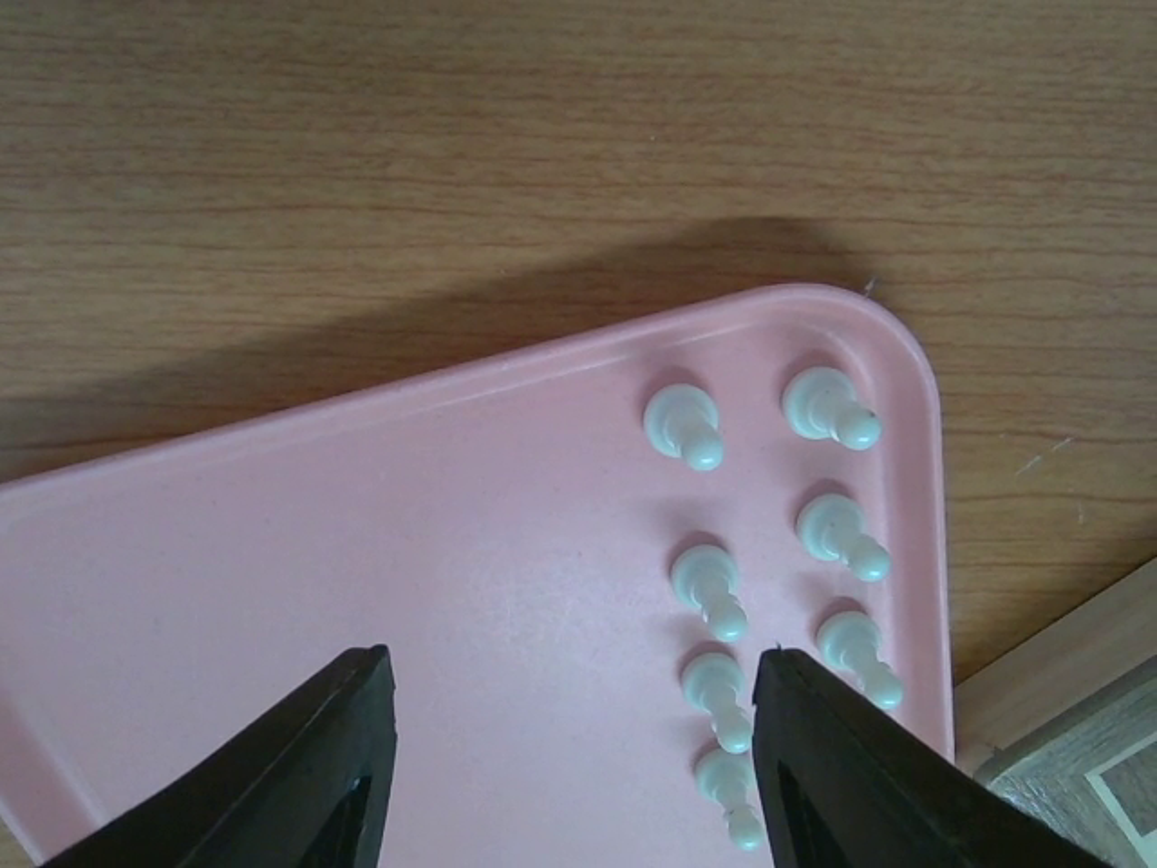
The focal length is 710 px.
Operator: Estimate the white pawn seen at (821, 405)'s real width, not how big it looks in the image. (Unit: inches)
Robot: Approx. 0.5 inches.
Operator: Distance of the white pawn seen at (821, 405) relative to the pink tray seen at (483, 519)? (Unit: inches)
Robot: Approx. 3.0 inches.
Operator: Camera distance of the pink tray seen at (483, 519)? (Unit: inches)
Robot: Approx. 6.2 inches.
Operator: Estimate how far from the lens the white pawn seen at (821, 405) is. (Unit: inches)
Robot: Approx. 5.8 inches.
